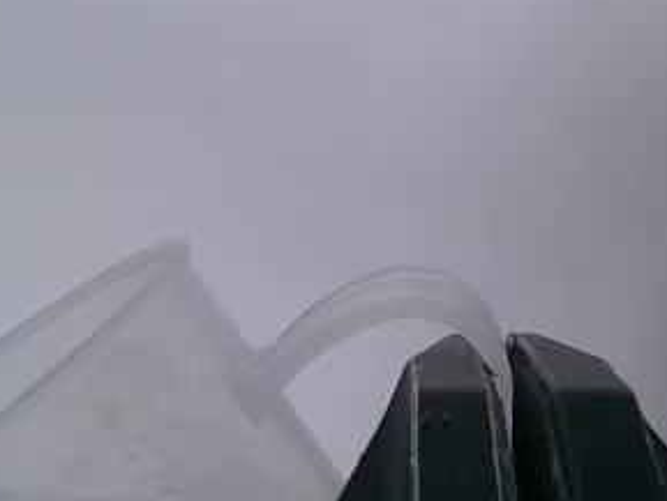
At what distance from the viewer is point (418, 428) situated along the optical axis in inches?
2.87

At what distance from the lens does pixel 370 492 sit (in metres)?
0.070

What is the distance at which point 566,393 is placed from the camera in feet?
0.250

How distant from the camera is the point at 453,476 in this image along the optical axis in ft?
0.223

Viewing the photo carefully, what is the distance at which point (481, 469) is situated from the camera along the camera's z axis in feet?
0.226

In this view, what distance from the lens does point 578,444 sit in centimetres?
7.0

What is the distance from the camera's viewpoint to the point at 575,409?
0.074 meters

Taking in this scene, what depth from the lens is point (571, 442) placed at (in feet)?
0.232
